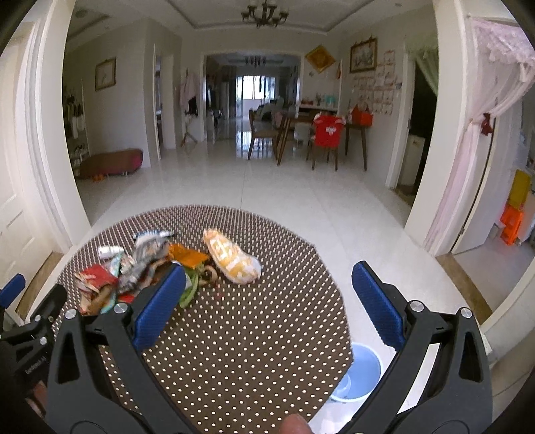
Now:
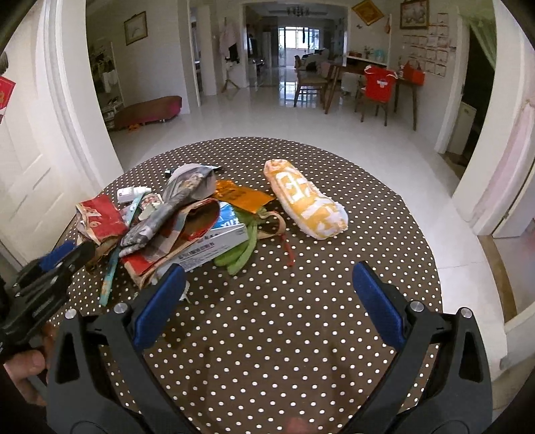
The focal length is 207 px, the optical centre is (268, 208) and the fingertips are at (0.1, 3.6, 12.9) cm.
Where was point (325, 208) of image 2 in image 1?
[241, 263]
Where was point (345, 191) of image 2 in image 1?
[266, 246]
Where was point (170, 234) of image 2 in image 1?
[145, 280]
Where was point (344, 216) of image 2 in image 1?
[257, 267]
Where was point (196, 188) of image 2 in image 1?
[157, 252]
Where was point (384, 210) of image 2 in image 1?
[296, 258]
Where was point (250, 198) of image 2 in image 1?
[193, 257]
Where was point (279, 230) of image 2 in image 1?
[212, 279]
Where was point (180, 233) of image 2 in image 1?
[152, 279]
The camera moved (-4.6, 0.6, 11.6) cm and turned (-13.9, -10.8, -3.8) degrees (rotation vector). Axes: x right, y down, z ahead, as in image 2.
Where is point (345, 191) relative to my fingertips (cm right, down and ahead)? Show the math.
Match in image 1: (266, 246)
Lens distortion: too large to triangulate
Estimated depth: about 29.9 cm
Right of the camera: about 11.8 cm
Down from the camera: about -2.5 cm
Offset = (right, down, depth) - fingertips = (11.8, -2.5, 29.9) - (0.1, 3.6, 12.9) = (11.7, -6.1, 17.0) cm
Would the fingertips close on that exact spot? no
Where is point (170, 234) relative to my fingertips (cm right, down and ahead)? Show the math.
Match in image 1: (145, 280)
Lens distortion: too large to triangulate
Estimated depth: about 16.6 cm
Right of the camera: about -8.6 cm
Down from the camera: about 2.3 cm
Offset = (right, down, depth) - fingertips = (-8.6, 2.3, 16.6) - (0.1, 3.6, 12.9) = (-8.7, -1.3, 3.7) cm
Would the fingertips close on that exact spot? no
